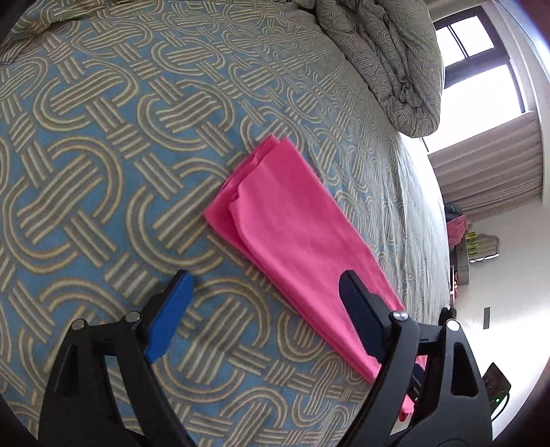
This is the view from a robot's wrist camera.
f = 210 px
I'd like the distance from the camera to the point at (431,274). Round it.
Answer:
It's about 50 centimetres away.
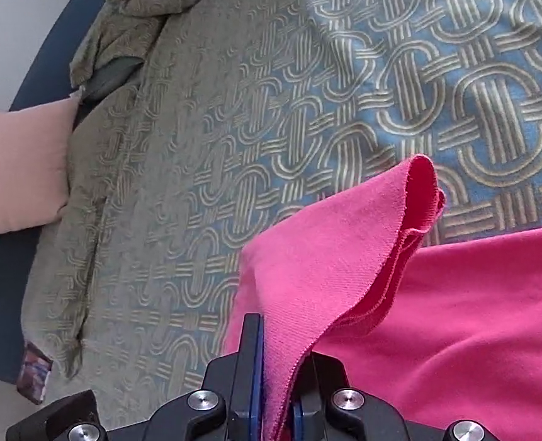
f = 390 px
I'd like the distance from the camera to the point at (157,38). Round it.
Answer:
It's about 89 centimetres away.
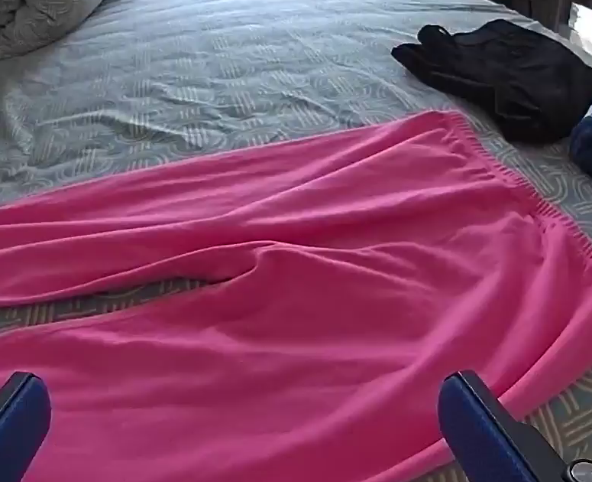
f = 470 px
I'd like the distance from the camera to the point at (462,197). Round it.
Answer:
It's about 36 centimetres away.
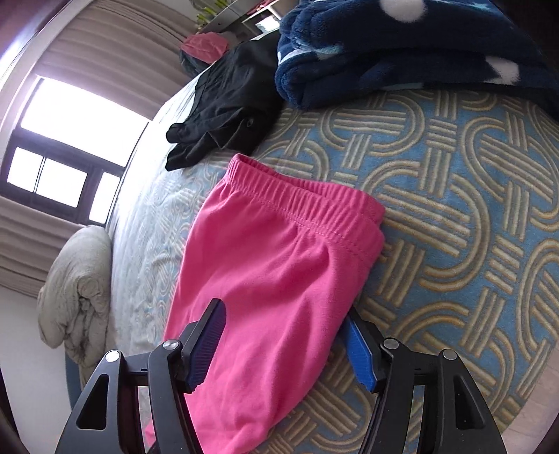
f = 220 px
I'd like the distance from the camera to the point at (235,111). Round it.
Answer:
It's about 20 centimetres away.
